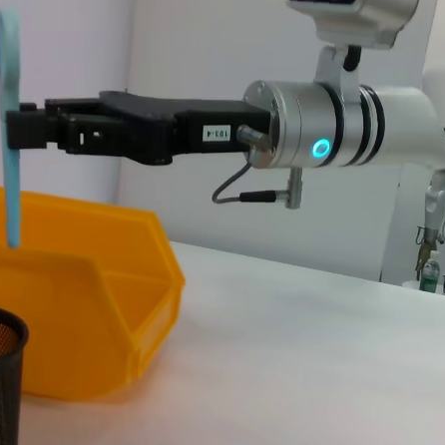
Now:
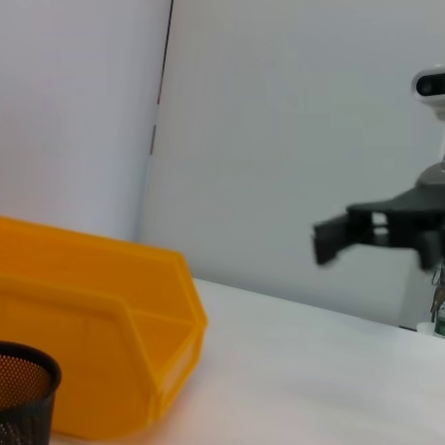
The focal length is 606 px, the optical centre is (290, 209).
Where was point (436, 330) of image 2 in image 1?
[421, 287]
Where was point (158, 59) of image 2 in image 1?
[125, 18]
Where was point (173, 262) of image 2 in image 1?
[146, 222]
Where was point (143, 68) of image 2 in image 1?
[110, 27]
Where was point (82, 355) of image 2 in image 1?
[55, 316]
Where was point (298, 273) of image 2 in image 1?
[279, 233]
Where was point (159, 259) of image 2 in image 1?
[132, 220]
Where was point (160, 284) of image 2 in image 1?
[134, 245]
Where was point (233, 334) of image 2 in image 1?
[214, 295]
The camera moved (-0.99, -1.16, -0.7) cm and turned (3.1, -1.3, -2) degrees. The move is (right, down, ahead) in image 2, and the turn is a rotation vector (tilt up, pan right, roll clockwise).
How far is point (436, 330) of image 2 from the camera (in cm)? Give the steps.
In image 1: (421, 287)
Lens distortion: small
Corrected for the turn = (421, 287) rotated by (-3.1, 1.3, 2) degrees = (433, 326)
Disparity in y = 326 - 330 = -4 px, too small to triangulate
Estimated depth ≈ 225.5 cm
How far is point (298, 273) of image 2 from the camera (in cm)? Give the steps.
In image 1: (279, 233)
Lens distortion: small
Corrected for the turn = (279, 233) rotated by (-3.1, 1.3, 2) degrees = (291, 266)
Disparity in x = 291 - 298 = -7 px, too small to triangulate
Estimated depth ≈ 87.0 cm
